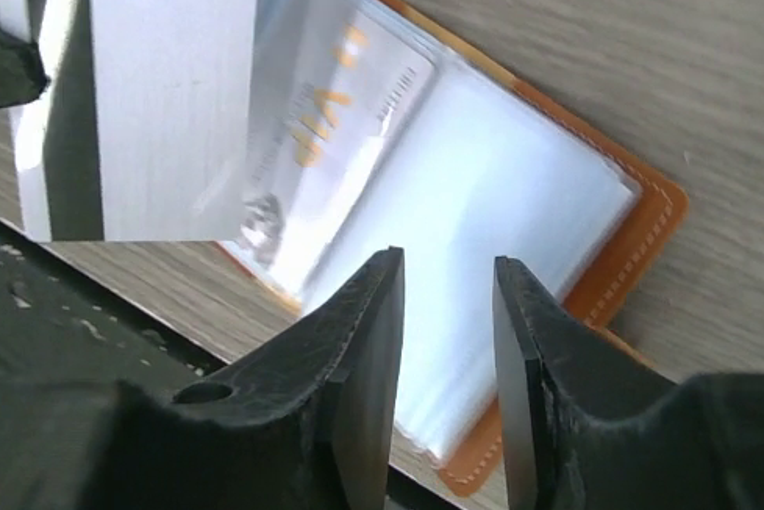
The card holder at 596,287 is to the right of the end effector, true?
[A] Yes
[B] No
[A]
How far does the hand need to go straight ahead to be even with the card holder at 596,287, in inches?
0.4 inches
